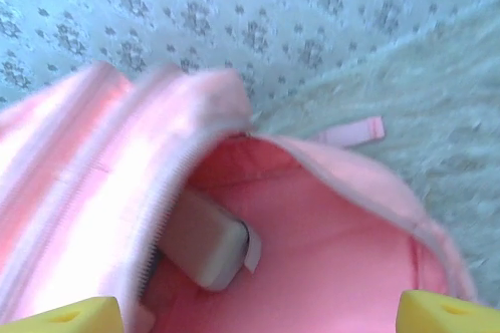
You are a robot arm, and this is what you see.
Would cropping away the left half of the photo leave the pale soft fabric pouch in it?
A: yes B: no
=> B
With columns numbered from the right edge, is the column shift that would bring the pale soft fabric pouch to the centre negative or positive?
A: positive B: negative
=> B
